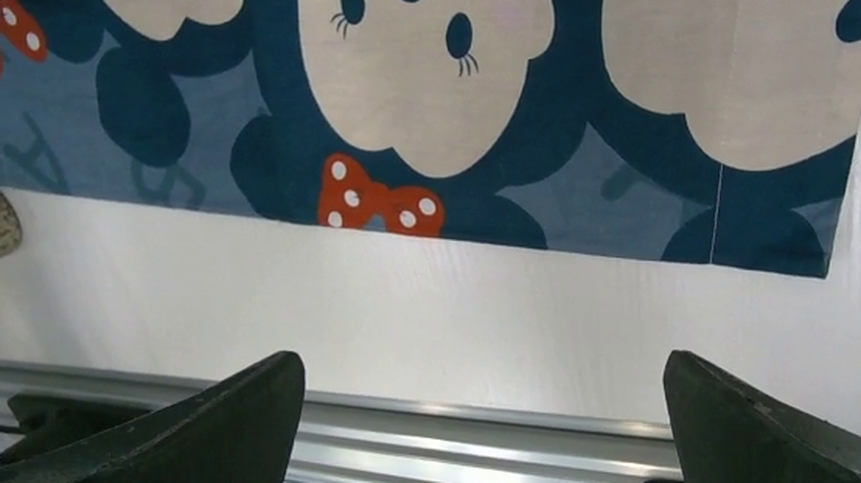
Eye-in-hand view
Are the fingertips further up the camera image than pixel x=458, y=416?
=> Yes.
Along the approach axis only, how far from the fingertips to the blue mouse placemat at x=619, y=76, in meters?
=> Approx. 0.147 metres.
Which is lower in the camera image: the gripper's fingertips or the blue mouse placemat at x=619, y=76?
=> The gripper's fingertips.
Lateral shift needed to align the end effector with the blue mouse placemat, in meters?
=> 0.055 metres to the right.
